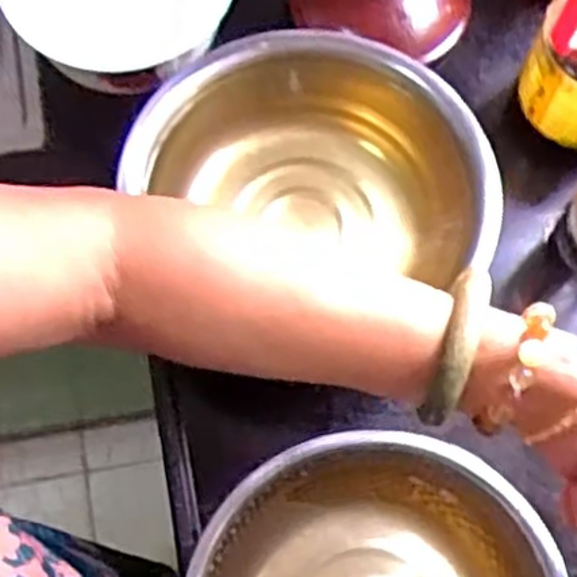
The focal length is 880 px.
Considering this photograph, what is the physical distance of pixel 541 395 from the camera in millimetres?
388

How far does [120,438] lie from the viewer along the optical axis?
1556 mm

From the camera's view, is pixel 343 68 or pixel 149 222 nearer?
pixel 149 222

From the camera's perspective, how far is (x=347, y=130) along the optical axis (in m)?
0.703

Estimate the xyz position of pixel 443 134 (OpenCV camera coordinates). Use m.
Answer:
(0.117, -0.115, 0.679)

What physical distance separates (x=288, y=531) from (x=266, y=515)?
0.022 m

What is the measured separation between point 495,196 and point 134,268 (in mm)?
351

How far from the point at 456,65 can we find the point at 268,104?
7.46 inches

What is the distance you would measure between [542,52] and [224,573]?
0.458 m

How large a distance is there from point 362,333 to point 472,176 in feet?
1.014

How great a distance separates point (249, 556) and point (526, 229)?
374 millimetres

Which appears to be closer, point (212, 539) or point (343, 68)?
point (212, 539)

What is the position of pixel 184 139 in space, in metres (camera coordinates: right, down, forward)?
(-0.081, -0.114, 0.697)

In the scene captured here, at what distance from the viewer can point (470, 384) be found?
1.307 feet

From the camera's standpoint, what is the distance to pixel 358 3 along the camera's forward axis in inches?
30.84

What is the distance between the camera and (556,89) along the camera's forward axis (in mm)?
684

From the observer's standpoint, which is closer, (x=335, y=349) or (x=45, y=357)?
(x=335, y=349)

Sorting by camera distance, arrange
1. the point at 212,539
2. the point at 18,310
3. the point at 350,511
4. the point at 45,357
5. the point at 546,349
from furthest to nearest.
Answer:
the point at 45,357 > the point at 350,511 > the point at 212,539 > the point at 546,349 > the point at 18,310

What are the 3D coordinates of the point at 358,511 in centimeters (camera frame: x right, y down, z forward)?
(5.0, 15.8, 61.1)

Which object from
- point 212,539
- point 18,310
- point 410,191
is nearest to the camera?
point 18,310

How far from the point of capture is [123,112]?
76.7 centimetres

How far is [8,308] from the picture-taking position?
0.346 meters

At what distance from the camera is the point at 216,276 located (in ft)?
1.262
